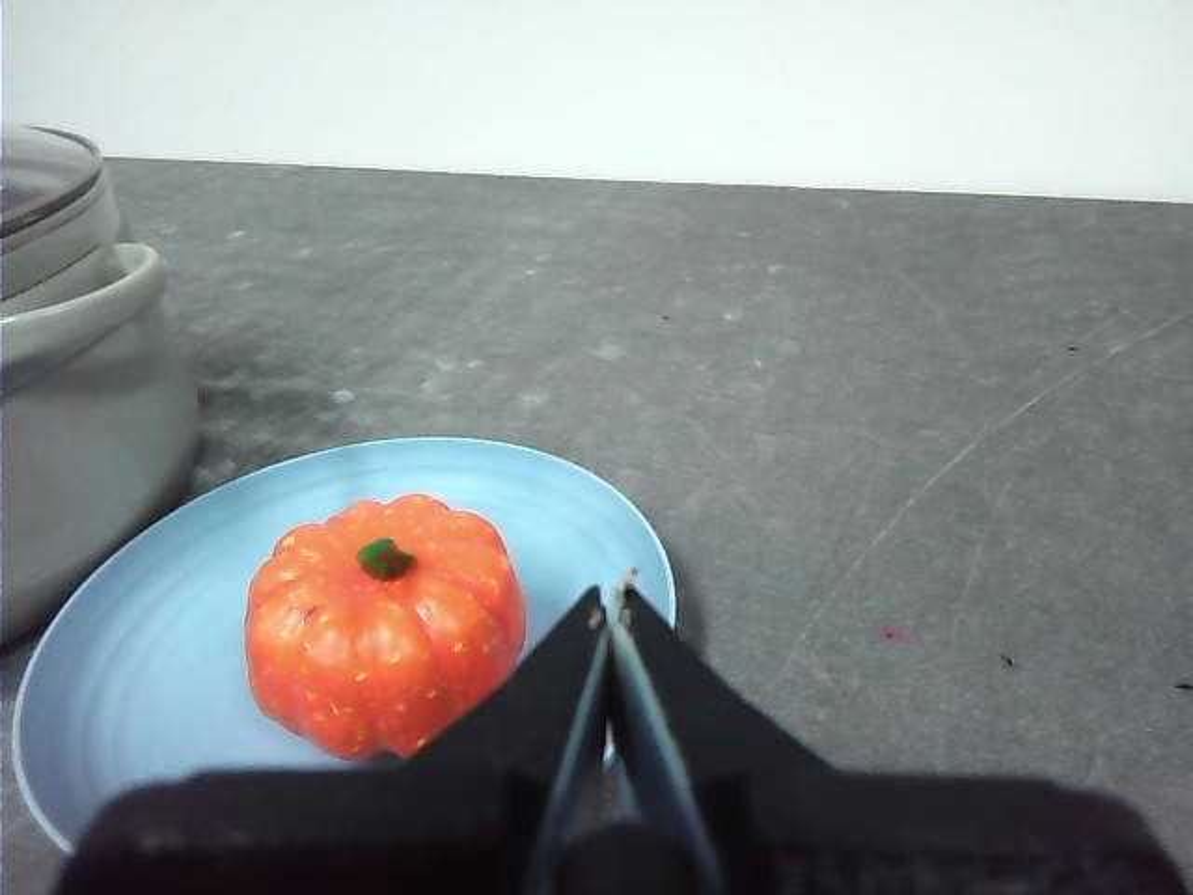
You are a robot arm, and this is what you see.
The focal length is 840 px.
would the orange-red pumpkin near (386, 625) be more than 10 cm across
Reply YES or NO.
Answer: NO
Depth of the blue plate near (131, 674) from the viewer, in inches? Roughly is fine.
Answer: 11 in
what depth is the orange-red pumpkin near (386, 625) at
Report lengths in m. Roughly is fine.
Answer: 0.22 m
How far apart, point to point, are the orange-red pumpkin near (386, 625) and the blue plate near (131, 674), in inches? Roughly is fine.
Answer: 5 in
